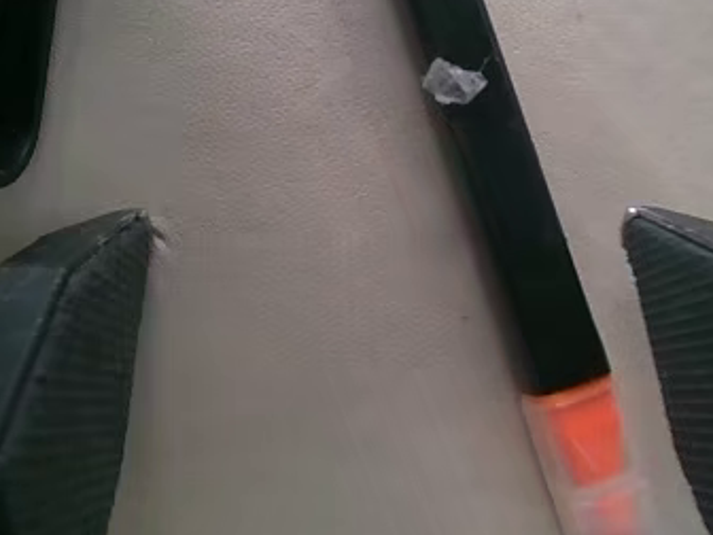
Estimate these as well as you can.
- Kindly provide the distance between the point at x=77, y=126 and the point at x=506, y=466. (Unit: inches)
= 2.7
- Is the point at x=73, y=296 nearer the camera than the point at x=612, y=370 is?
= yes
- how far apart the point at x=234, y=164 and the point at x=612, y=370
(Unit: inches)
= 2.2
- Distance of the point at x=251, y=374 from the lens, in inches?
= 4.2
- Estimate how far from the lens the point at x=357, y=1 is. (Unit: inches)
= 4.3
